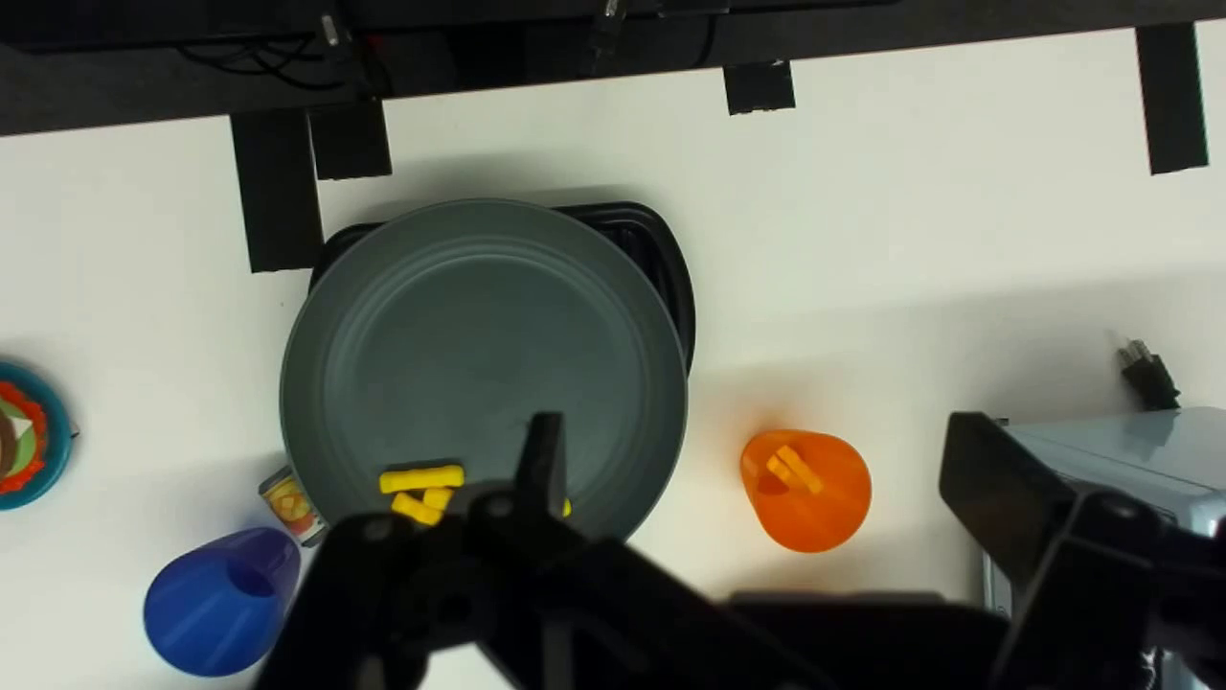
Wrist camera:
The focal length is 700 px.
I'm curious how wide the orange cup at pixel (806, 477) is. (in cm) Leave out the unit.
7.6

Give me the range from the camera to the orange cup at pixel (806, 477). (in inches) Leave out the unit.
17.3

